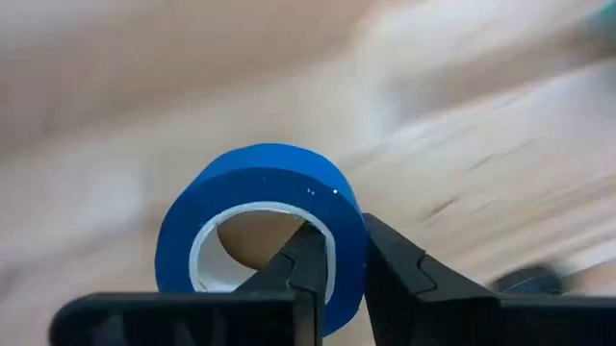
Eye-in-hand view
If I'm looking through this camera, how far away is the spot at pixel (455, 232)?
[A] 1.8 centimetres
[B] 3.5 centimetres
[C] 13.9 centimetres
[D] 7.0 centimetres
[C] 13.9 centimetres
The blue tape roll at (261, 183) further away than the spot at pixel (210, 92)?
[A] No
[B] Yes
[A] No
In the actual world, the spot at pixel (576, 278) is how far from the blue tape roll at (261, 183)?
[A] 6.5 centimetres
[B] 10.5 centimetres
[C] 17.0 centimetres
[C] 17.0 centimetres
which of the spot at pixel (576, 278) and the spot at pixel (205, 215) does the camera see from farther away
[A] the spot at pixel (205, 215)
[B] the spot at pixel (576, 278)
[B] the spot at pixel (576, 278)
Estimate the camera's range to the spot at pixel (356, 299).
[A] 4.9 centimetres
[B] 2.8 centimetres
[C] 15.7 centimetres
[D] 8.8 centimetres
[D] 8.8 centimetres
